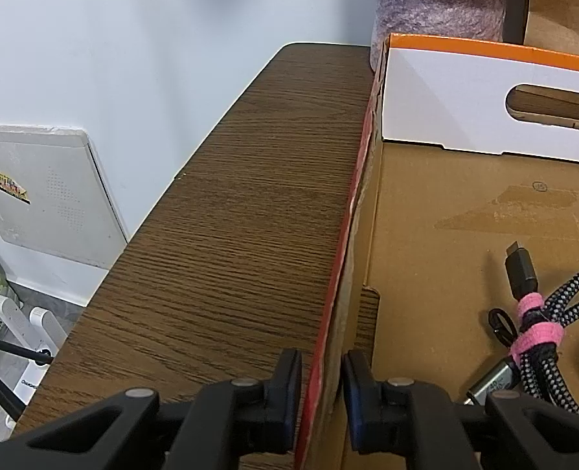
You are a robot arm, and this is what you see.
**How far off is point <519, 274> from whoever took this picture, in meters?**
0.184 meters or so.

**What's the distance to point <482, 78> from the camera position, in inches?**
10.3 inches.

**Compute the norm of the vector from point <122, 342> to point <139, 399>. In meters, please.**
Looks like 0.132 meters.

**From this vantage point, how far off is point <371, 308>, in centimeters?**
Its depth is about 21.2 centimeters.

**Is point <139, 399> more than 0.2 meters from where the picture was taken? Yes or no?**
No

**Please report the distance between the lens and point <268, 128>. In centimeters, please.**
Point <268, 128> sits about 33.2 centimeters away.

